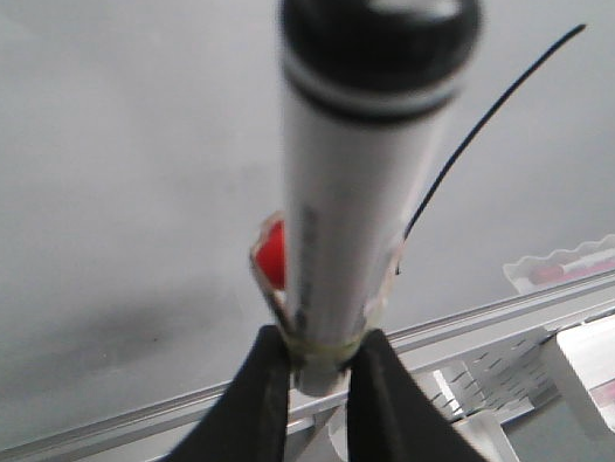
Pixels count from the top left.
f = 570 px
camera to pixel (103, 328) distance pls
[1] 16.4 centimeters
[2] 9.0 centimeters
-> [1] 16.4 centimeters
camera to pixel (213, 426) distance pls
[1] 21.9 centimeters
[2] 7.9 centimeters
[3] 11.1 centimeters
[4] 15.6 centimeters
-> [2] 7.9 centimeters
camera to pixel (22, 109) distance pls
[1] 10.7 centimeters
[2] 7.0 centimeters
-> [1] 10.7 centimeters
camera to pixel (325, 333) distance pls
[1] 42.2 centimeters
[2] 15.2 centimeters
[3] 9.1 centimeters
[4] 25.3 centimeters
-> [3] 9.1 centimeters
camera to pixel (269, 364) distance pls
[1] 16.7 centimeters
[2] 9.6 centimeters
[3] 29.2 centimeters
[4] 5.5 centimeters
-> [2] 9.6 centimeters
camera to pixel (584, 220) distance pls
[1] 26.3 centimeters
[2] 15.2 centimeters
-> [1] 26.3 centimeters
